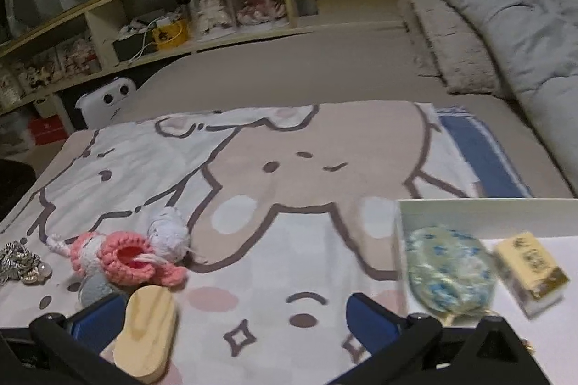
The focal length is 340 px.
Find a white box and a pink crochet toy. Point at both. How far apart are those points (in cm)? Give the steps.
White box: pixel (492, 225), depth ≈ 27.0 cm
Pink crochet toy: pixel (125, 256), depth ≈ 30.6 cm
Gap in the image plane ≈ 35.9 cm
Depth gap = 30.6 − 27.0 = 3.6 cm
Distance = √(gap in the image plane² + depth gap²) = √(35.9² + 3.6²) = 36.1 cm
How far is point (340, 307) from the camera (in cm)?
28.2
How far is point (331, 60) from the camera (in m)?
0.757
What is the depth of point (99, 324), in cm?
10.2
